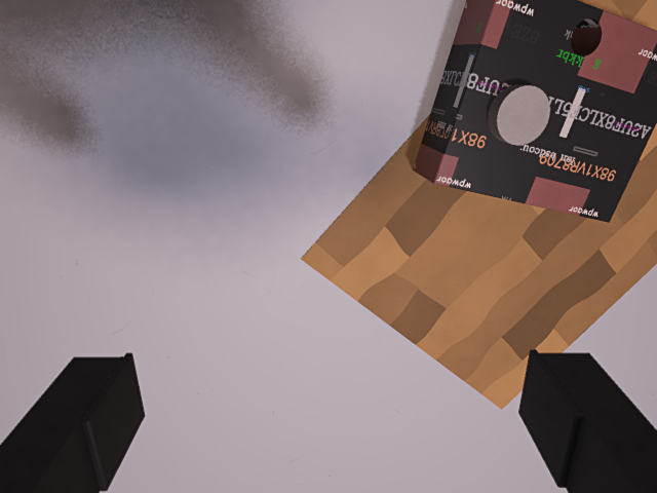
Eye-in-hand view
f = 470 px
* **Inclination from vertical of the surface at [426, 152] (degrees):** 0
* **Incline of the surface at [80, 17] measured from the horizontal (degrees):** 0
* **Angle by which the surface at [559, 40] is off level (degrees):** 0
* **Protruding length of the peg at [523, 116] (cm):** 0.9
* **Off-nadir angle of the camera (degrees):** 25
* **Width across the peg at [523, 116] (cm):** 2.9
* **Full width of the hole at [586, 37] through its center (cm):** 1.8
